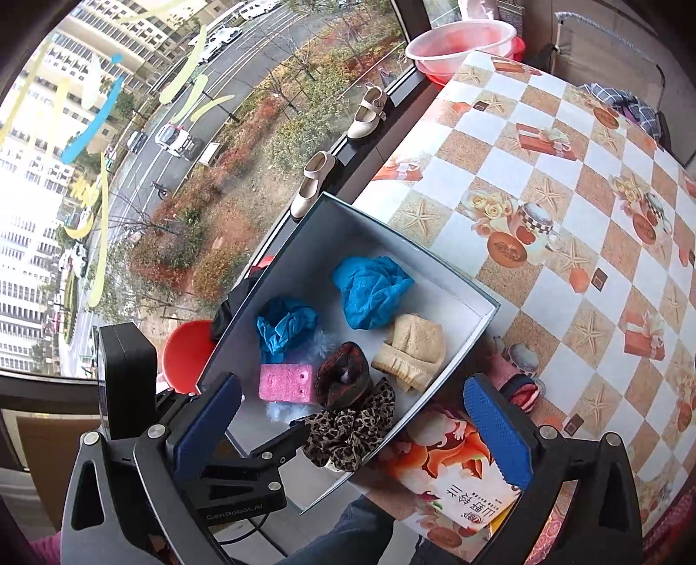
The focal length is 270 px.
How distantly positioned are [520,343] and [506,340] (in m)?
0.018

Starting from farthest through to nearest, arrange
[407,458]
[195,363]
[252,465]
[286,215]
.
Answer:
[286,215], [195,363], [407,458], [252,465]

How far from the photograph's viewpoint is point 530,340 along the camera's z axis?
250 millimetres

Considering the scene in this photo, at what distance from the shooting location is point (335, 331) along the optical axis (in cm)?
33.7

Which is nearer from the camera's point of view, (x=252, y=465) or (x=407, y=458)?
(x=252, y=465)

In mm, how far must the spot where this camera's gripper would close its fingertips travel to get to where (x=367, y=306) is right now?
148

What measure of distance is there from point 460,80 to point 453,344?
445 mm

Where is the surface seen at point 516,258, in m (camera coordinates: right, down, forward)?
(0.195, -0.046, 0.271)

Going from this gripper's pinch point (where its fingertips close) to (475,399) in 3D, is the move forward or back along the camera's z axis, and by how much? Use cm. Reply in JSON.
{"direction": "back", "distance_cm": 2.9}

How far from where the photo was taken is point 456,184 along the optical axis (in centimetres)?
31.3

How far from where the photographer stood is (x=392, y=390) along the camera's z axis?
0.278 metres

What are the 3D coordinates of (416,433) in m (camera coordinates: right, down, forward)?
(0.062, 0.127, 0.222)

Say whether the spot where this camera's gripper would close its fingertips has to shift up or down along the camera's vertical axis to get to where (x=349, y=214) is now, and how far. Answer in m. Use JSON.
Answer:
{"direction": "up", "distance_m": 0.126}

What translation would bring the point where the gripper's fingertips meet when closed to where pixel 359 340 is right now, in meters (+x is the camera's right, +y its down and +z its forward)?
(0.009, 0.016, 0.195)

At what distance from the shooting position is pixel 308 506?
0.700 ft

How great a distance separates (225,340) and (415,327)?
216 millimetres

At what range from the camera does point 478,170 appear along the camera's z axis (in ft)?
0.995

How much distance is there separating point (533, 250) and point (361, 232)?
0.721ft

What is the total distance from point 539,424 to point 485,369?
0.101 m

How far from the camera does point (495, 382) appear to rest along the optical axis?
23.0cm

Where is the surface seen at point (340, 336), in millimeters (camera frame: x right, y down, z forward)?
(-13, 49, 333)

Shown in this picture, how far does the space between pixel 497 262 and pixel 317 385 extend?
0.801ft

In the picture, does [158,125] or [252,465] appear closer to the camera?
[252,465]

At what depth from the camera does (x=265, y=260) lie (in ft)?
2.409

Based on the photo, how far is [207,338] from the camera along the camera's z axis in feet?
2.121

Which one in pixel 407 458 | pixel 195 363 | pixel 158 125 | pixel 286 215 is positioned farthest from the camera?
pixel 286 215

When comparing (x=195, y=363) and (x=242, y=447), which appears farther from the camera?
(x=195, y=363)
